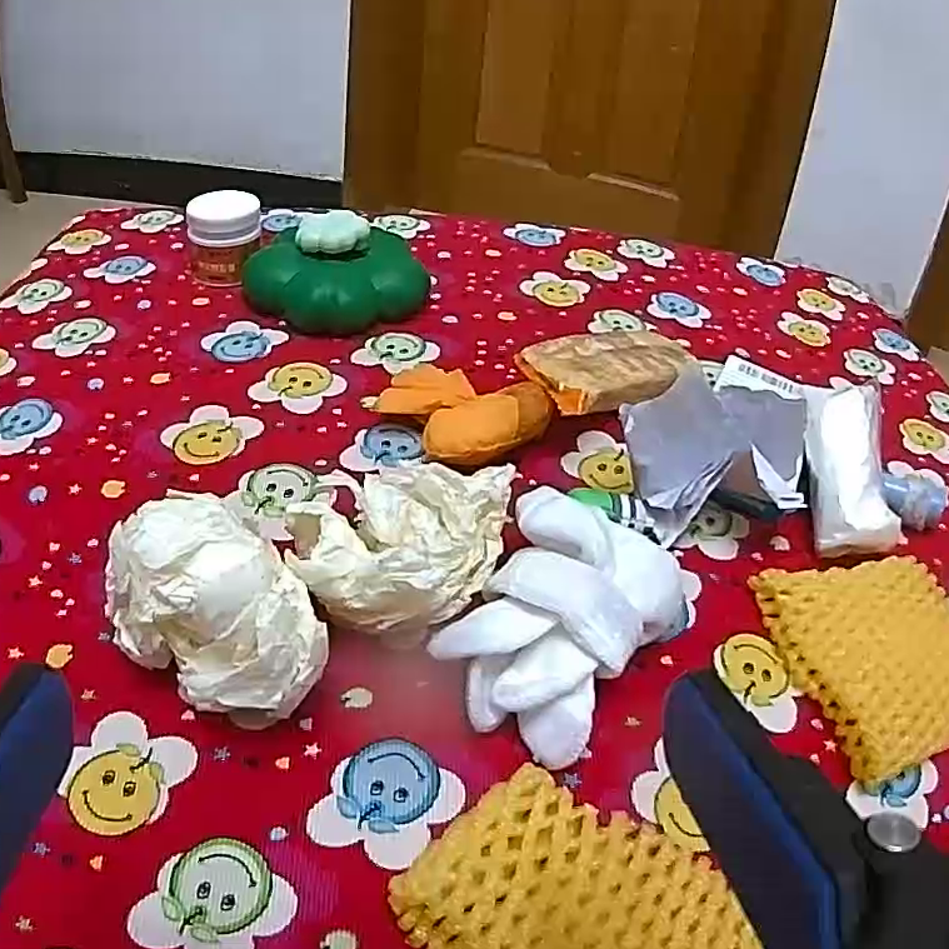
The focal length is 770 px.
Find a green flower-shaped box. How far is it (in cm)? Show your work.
Pixel: (335, 273)
Opposite edges: (247, 300), (409, 251)
Apparent span = √((409 − 247)² + (300 − 251)²) = 169 px
Physical span ≈ 8.8 cm
Distance from the camera = focal length × physical span ÷ apparent span = 770 × 8.8 ÷ 169 = 40.1 cm
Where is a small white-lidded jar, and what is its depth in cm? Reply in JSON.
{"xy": [225, 221], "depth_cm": 38.5}
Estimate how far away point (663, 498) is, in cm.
26.2
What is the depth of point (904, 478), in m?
0.27
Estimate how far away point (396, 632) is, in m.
0.23
